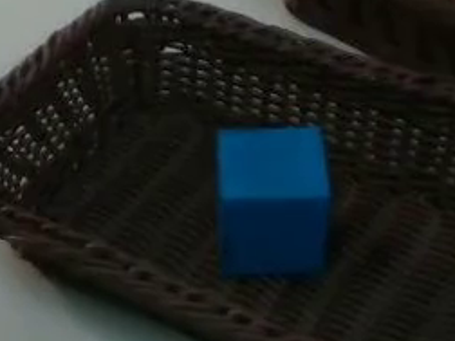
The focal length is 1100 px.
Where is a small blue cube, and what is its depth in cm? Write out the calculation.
Pixel: (269, 168)
Endpoints: (272, 128), (276, 275)
Size in pixels = sqrt((276 - 272)**2 + (275 - 128)**2) = 147 px
Physical size ~ 6.9 cm
Distance from the camera = focal length * physical size / size in pixels = 1100 * 6.9 / 147 = 51.6 cm
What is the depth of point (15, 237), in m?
0.491
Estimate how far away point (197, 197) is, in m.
0.570
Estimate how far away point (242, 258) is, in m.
0.521
